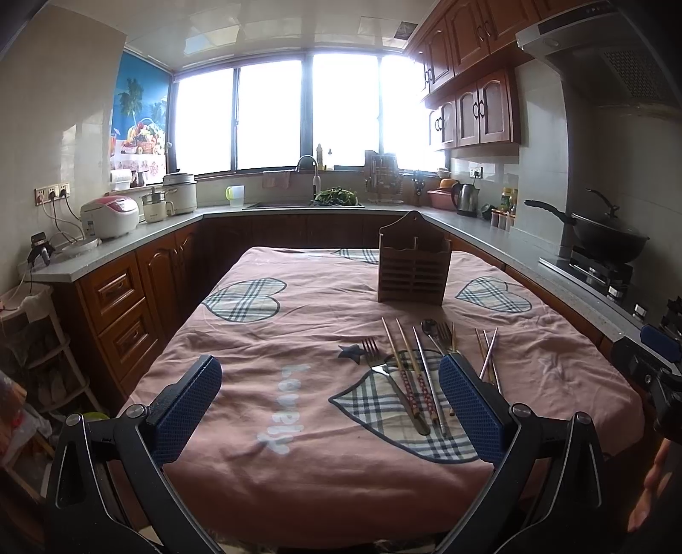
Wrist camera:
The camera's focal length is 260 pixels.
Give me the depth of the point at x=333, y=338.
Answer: 409 millimetres
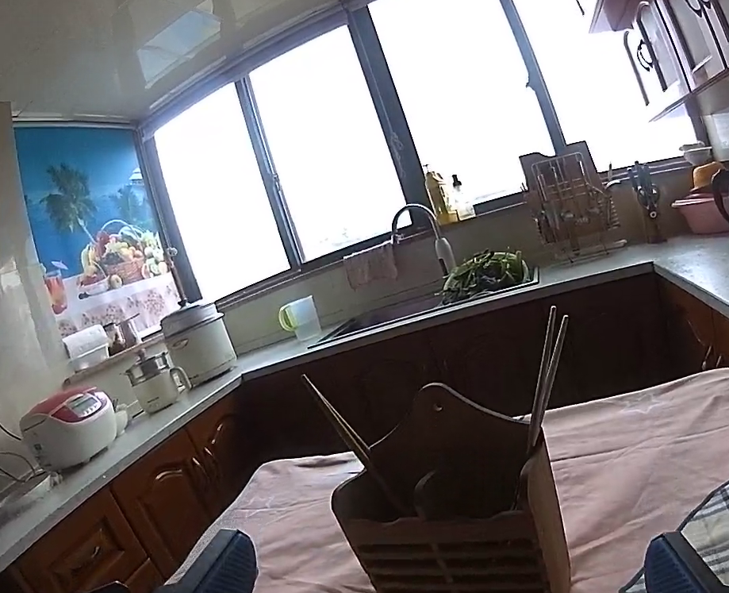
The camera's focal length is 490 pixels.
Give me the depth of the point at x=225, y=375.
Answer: 1848 millimetres
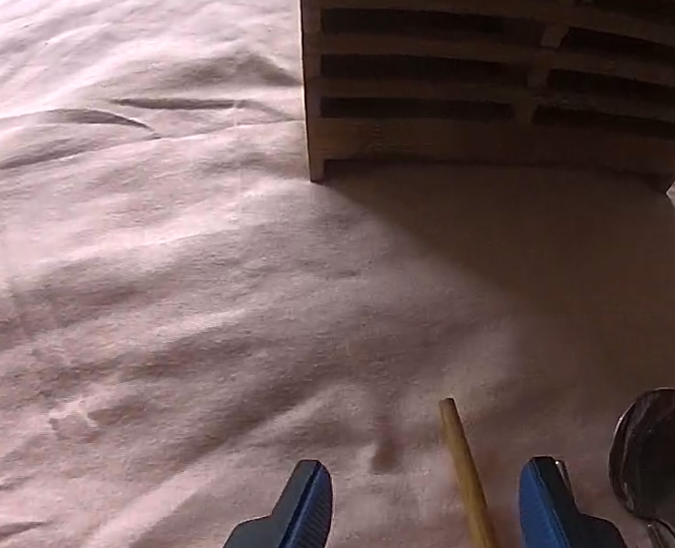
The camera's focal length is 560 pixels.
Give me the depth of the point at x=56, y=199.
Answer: 183 millimetres
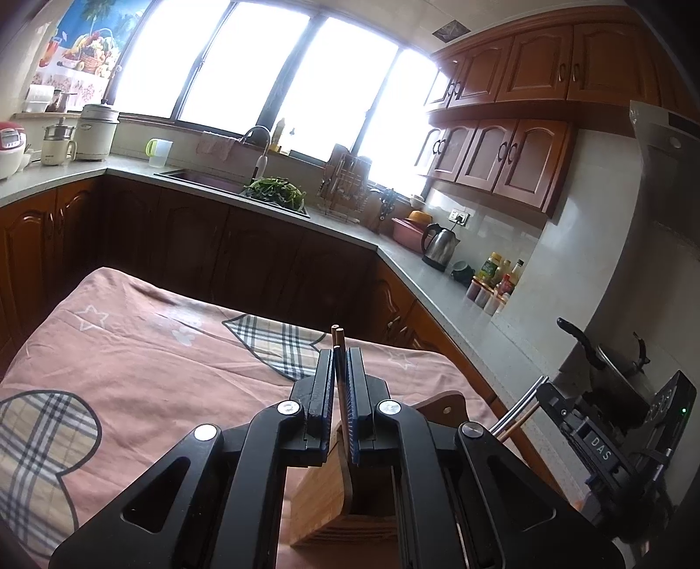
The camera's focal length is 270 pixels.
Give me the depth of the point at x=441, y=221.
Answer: 1747 millimetres
